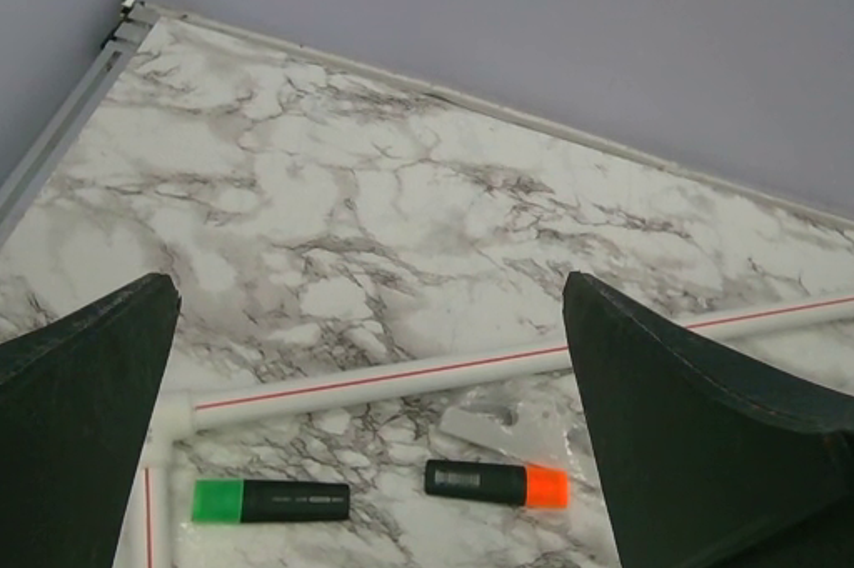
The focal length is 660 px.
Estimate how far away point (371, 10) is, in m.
0.64
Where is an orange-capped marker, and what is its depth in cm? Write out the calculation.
Pixel: (536, 488)
Edge pixels: (426, 479), (569, 490)
Size in the image = √((569 - 426)² + (490 - 479)²) = 143 px
True size ≈ 10.6 cm
Depth = focal length · true size / size in the image = 660 · 10.6 / 143 = 48.9 cm
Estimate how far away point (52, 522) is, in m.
0.10
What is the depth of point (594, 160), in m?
0.67
